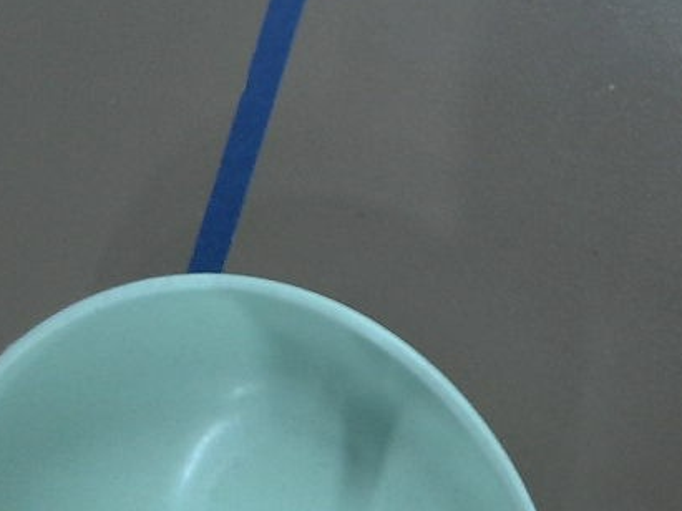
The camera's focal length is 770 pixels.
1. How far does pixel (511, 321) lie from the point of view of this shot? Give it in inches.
The distance from the camera to pixel (511, 321) is 7.4 inches.
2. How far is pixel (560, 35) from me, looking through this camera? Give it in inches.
Looking through the camera, pixel (560, 35) is about 7.4 inches away.
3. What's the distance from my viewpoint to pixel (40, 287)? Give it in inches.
From the lens, pixel (40, 287) is about 9.0 inches away.
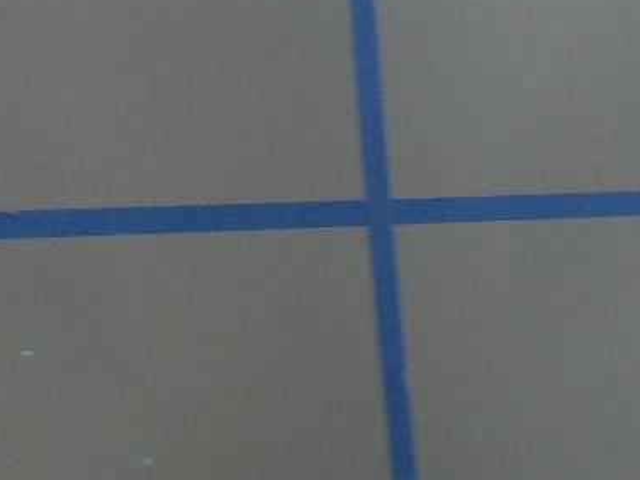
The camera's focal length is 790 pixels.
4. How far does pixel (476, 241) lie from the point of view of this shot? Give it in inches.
The distance from the camera to pixel (476, 241) is 12.0 inches.
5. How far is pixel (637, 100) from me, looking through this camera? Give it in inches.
Looking through the camera, pixel (637, 100) is about 12.5 inches away.
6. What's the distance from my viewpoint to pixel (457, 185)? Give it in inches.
From the lens, pixel (457, 185) is about 12.1 inches away.
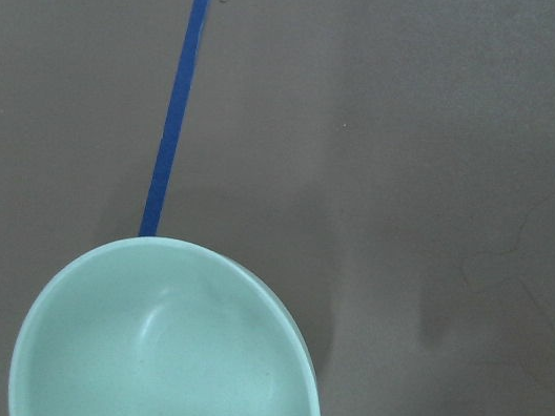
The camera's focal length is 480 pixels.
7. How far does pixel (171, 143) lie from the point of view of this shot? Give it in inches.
The distance from the camera to pixel (171, 143) is 10.1 inches.
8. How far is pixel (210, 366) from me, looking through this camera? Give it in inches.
Looking through the camera, pixel (210, 366) is about 9.6 inches away.
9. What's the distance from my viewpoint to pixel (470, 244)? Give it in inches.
From the lens, pixel (470, 244) is about 8.6 inches away.
